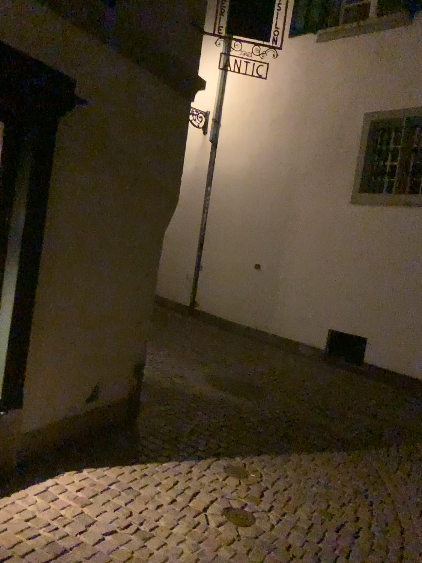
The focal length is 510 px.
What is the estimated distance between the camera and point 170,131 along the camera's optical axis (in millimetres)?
4196

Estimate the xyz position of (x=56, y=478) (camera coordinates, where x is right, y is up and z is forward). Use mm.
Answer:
(-950, -1216, 3132)

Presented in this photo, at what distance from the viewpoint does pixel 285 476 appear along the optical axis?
373cm

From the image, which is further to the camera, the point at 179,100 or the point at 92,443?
the point at 179,100

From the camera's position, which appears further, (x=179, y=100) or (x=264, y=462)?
(x=179, y=100)

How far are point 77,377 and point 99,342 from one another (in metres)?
0.31

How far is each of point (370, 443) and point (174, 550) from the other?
2606mm

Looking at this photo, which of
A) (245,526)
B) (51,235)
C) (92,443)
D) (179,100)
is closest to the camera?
(245,526)

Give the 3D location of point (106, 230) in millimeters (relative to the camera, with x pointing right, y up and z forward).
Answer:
(-767, 371, 3706)

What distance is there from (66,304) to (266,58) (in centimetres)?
280

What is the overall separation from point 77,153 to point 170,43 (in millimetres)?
1321

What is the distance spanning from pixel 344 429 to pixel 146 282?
2416 millimetres

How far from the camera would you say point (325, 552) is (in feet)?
9.41

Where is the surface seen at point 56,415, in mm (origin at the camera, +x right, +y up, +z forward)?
(-1072, -929, 3528)

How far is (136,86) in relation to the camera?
373cm

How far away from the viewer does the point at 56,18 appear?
298 cm

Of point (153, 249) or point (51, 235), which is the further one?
point (153, 249)

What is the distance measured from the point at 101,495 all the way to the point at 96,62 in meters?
2.74

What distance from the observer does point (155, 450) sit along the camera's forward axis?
379 cm

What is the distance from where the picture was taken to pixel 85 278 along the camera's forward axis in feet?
11.8

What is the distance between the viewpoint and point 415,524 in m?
3.39

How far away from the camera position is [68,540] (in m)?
2.58

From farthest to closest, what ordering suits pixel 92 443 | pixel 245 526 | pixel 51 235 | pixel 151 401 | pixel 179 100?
pixel 151 401 → pixel 179 100 → pixel 92 443 → pixel 51 235 → pixel 245 526
